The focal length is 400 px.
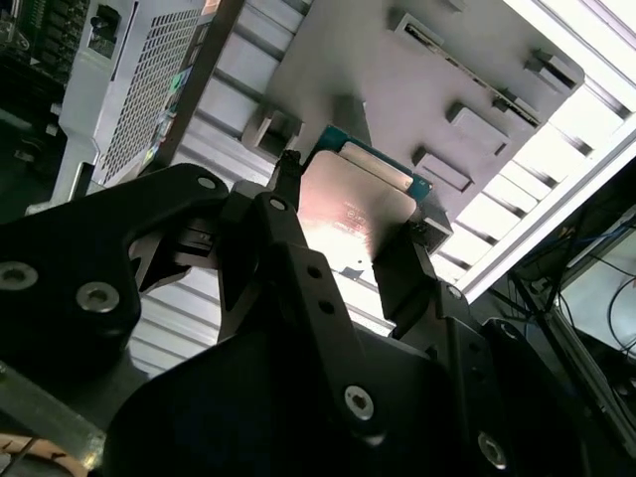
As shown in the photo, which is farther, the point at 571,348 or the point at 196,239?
the point at 571,348

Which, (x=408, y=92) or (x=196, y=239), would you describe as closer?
(x=196, y=239)

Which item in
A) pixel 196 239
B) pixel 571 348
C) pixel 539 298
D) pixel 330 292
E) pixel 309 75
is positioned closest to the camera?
pixel 330 292

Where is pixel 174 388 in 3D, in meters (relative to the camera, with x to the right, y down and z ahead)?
(-0.022, 0.023, 0.060)

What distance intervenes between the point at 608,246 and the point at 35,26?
1499 millimetres

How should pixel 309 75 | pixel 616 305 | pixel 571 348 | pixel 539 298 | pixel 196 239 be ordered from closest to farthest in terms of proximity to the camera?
pixel 196 239, pixel 309 75, pixel 571 348, pixel 539 298, pixel 616 305

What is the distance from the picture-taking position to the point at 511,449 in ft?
0.223

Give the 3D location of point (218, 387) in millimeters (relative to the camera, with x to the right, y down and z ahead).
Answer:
(-16, 24, 64)

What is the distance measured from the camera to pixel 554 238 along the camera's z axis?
132.0cm

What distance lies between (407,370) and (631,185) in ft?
4.521

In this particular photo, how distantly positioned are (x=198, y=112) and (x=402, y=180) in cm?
26.8

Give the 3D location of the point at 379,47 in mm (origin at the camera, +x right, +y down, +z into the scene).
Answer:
(50, -150, 311)

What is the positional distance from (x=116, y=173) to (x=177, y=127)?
0.094 metres

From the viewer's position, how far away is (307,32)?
1.010ft

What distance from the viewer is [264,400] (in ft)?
0.215

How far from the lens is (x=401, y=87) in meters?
0.327

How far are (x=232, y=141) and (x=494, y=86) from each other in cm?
23.2

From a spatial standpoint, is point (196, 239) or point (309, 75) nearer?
point (196, 239)

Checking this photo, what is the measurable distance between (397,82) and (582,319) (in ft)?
4.896

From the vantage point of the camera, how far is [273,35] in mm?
315

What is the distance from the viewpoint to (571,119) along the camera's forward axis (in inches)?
13.52

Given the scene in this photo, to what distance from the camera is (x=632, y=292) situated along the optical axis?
1349 mm

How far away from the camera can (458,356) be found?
3.35 inches
